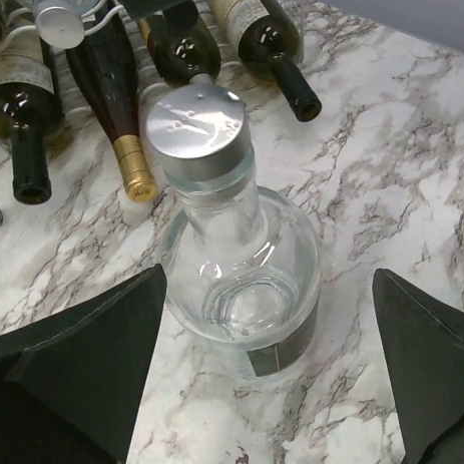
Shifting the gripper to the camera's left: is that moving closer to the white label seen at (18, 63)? yes
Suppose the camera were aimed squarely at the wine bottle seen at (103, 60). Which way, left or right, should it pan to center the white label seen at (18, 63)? left
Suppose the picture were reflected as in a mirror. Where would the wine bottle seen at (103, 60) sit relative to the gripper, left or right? right
